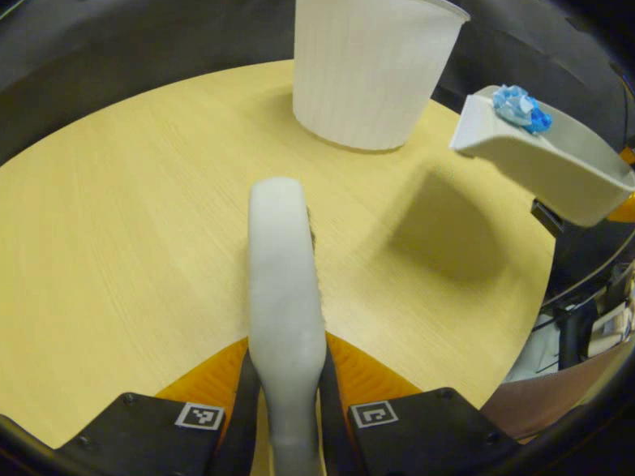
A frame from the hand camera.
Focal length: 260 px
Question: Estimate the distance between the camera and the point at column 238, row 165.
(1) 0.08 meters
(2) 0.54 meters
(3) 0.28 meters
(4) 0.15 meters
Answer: 3

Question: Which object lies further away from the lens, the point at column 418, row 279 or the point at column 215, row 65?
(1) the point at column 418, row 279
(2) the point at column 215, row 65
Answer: 2

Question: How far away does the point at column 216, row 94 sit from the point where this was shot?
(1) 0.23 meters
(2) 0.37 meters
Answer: 2

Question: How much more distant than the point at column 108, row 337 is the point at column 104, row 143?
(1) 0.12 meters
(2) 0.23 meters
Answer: 1

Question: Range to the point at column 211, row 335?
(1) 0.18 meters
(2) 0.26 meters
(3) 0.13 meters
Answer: 1

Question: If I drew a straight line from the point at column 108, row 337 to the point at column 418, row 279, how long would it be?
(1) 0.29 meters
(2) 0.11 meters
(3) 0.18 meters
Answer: 1

